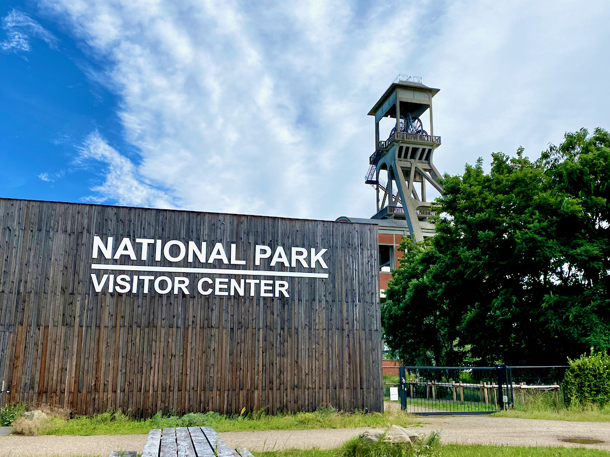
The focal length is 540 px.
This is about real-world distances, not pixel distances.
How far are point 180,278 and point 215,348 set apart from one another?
2.17m

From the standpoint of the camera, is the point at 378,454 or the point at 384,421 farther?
the point at 384,421

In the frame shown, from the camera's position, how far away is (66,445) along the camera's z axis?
1022 centimetres

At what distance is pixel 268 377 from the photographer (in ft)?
49.2

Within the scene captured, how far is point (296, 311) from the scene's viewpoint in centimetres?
1560

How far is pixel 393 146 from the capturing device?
51.3 m

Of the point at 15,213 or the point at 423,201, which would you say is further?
the point at 423,201

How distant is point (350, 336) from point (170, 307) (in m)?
5.27

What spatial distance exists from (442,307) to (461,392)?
32.0ft

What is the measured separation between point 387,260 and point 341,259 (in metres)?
34.0

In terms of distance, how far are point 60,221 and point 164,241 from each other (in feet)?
9.25

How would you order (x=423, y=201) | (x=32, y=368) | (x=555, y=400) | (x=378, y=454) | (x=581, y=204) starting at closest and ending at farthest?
(x=378, y=454) < (x=32, y=368) < (x=555, y=400) < (x=581, y=204) < (x=423, y=201)

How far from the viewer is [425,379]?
23842mm

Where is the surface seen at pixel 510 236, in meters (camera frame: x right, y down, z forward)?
(9.18, 0.38, 23.70)

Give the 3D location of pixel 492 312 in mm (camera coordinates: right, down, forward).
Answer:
(8509, 3808, 23918)

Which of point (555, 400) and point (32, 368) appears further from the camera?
point (555, 400)

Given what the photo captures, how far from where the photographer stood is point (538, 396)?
1786 cm

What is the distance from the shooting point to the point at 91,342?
46.8 ft

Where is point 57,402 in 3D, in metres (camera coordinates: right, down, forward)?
(-6.30, 4.43, 13.75)

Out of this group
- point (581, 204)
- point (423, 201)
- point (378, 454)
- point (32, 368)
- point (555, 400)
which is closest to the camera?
point (378, 454)

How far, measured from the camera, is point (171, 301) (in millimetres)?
14849

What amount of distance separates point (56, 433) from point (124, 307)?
11.7 feet

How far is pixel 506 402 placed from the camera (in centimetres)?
1820
